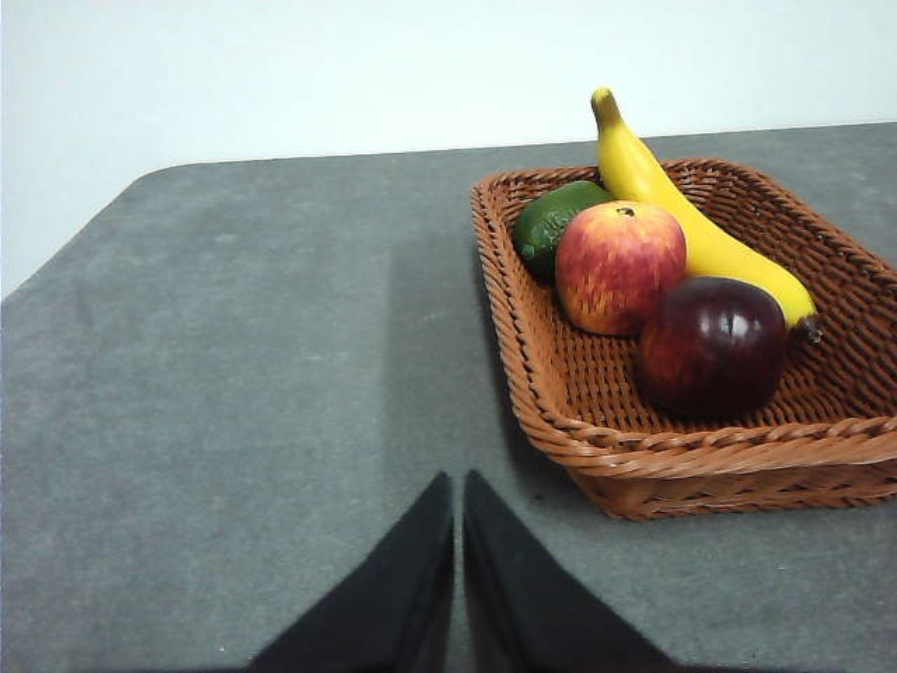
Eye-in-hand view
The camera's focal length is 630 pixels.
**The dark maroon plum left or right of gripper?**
Right.

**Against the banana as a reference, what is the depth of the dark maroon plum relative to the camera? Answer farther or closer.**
Closer.

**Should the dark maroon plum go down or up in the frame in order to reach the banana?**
Up.

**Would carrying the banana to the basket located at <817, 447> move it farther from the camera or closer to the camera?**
Closer.

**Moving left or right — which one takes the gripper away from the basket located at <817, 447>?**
Left.

